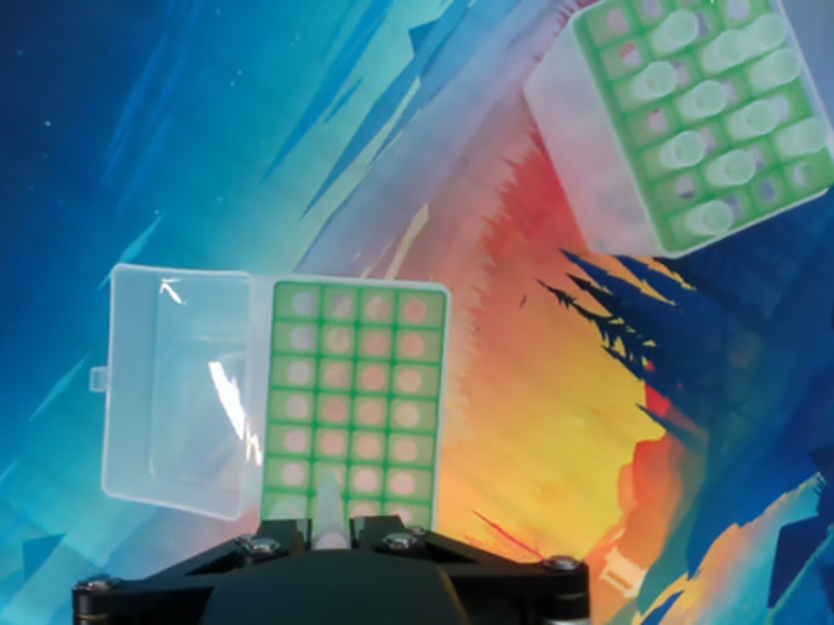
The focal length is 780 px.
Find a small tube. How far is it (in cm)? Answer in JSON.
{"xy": [732, 171], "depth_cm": 36.4}
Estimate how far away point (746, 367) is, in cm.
51.3
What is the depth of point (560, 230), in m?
0.509
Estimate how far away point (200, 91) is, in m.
0.506
